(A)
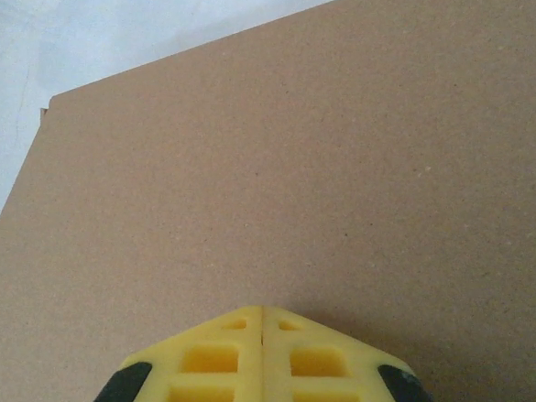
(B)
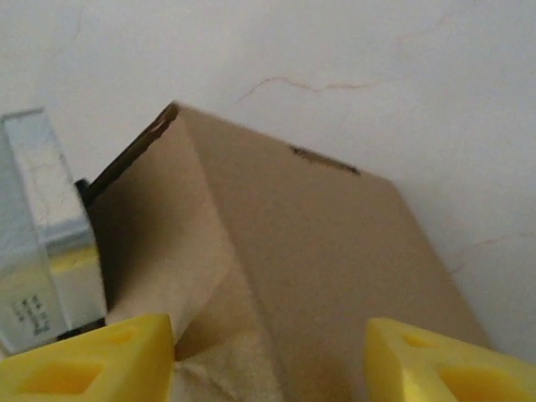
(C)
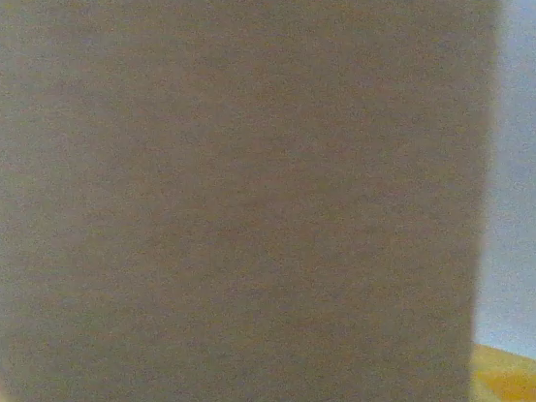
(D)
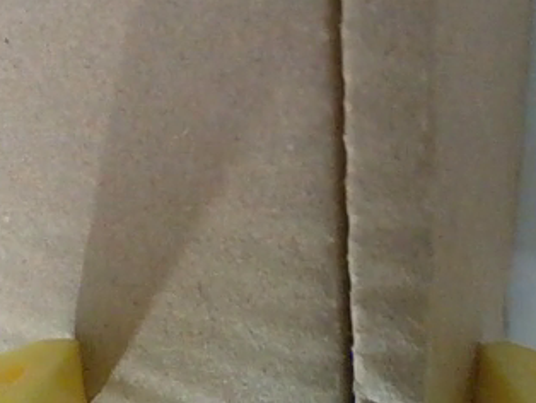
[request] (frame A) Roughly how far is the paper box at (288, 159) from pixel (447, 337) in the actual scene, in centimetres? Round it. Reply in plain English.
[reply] approx 6 cm
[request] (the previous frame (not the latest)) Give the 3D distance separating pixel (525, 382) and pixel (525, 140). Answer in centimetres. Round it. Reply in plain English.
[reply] It comes to 7 cm.
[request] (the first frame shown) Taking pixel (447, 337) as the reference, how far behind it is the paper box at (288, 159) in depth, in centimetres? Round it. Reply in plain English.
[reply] Something like 3 cm.
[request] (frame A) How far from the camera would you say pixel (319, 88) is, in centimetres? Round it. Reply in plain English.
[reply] The camera is 11 cm from pixel (319, 88).
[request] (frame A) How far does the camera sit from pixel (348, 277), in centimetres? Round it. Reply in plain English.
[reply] Approximately 9 cm.
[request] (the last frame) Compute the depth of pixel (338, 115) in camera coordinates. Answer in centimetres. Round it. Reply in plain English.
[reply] Looks like 7 cm.
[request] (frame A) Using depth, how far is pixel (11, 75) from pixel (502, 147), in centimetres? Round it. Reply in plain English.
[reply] approx 57 cm
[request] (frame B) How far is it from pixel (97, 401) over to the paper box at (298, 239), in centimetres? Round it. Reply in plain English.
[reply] It comes to 7 cm.
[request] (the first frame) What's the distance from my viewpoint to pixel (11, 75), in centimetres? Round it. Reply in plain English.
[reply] Looks like 46 cm.
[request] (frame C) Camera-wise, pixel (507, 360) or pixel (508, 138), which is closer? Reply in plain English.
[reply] Pixel (507, 360) is the nearer one.
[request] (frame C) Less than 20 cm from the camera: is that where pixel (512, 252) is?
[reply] yes
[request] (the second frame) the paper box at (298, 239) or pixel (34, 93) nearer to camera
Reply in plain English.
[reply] The paper box at (298, 239).
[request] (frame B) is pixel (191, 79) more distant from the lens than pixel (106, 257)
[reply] yes
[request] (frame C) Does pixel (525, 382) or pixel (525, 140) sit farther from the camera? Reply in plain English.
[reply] Probably pixel (525, 140).
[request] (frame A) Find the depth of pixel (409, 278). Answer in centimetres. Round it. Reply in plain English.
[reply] Around 8 cm.
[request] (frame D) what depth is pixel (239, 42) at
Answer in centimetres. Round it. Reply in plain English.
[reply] Around 7 cm.
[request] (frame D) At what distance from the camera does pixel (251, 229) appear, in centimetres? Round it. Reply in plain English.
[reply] Around 8 cm.
